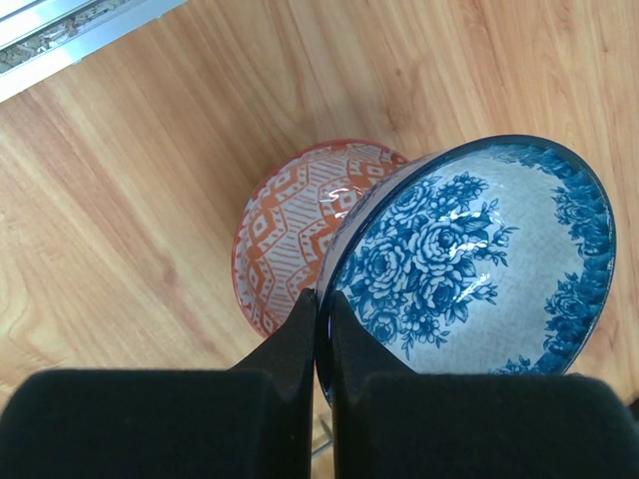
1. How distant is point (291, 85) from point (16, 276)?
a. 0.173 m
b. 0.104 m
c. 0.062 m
a
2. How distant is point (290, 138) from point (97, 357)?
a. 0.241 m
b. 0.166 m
b
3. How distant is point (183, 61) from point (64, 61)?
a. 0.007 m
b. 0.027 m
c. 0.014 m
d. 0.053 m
d
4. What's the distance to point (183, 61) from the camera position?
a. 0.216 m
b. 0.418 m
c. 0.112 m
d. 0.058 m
a
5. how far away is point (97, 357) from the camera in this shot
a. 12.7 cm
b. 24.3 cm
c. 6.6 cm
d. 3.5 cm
b
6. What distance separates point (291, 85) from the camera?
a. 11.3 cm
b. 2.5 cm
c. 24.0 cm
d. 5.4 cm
c
